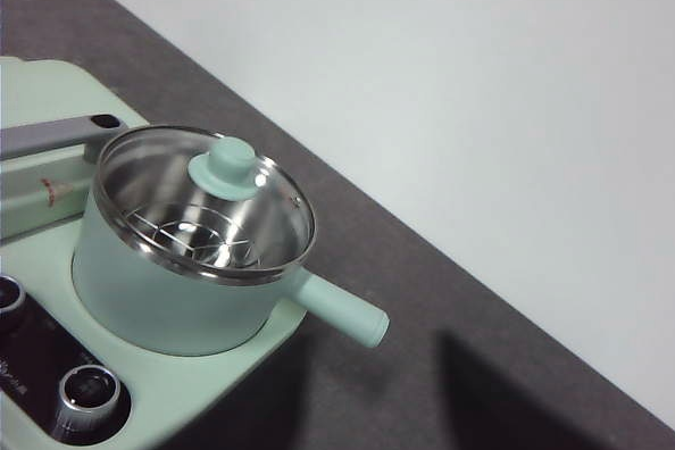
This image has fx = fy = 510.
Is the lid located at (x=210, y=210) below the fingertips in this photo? no
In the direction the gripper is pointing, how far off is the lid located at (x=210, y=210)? approximately 29.9 cm
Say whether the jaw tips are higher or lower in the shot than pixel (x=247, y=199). lower
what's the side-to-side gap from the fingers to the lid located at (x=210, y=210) 13.5 cm to the left
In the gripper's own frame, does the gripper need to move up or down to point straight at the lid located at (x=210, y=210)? down
